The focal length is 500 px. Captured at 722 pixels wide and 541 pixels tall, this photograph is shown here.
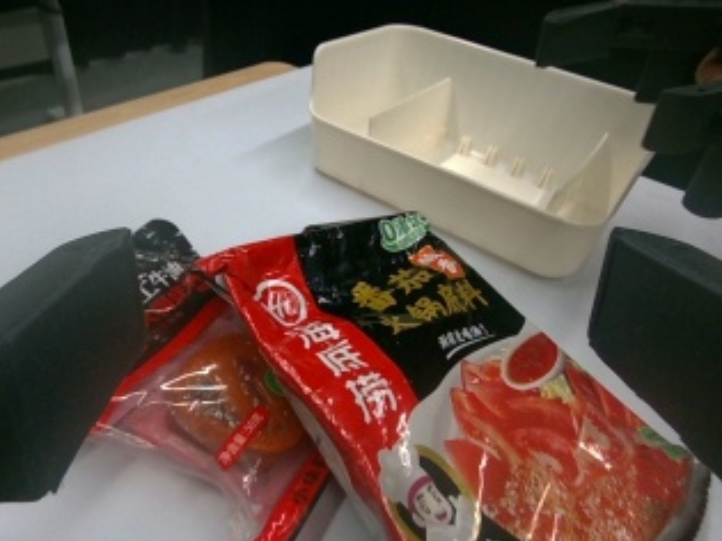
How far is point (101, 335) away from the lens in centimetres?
7.3

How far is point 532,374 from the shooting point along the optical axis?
23.0 cm

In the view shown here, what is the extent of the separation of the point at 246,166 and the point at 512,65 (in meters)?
0.227

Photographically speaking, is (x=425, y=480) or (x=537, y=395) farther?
(x=537, y=395)

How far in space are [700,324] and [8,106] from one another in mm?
2308

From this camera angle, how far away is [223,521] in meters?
0.188

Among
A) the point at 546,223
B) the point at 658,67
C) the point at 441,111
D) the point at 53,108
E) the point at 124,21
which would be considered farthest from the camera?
the point at 124,21

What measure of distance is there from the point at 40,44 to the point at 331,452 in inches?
72.90

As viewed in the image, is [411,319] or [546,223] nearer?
[411,319]

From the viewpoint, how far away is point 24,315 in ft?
0.193

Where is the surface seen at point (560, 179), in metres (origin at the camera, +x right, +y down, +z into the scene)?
(0.164, -0.075, 0.418)

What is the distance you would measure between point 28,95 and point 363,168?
211.1cm

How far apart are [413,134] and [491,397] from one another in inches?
10.09

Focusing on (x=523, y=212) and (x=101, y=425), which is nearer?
(x=101, y=425)

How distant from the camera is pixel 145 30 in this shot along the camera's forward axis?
2.274 m

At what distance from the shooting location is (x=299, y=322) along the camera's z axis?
8.80 inches

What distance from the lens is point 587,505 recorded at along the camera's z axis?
18.3cm

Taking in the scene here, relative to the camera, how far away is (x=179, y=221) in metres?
0.329

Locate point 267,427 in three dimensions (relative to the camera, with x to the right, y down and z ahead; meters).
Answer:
(-0.038, 0.064, 0.201)

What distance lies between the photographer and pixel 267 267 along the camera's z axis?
0.763 ft

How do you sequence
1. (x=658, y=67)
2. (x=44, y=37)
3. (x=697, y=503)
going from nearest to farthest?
(x=697, y=503)
(x=658, y=67)
(x=44, y=37)

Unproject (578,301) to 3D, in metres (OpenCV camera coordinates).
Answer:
(0.140, 0.020, 0.326)

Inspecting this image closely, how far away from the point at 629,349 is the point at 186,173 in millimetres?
354
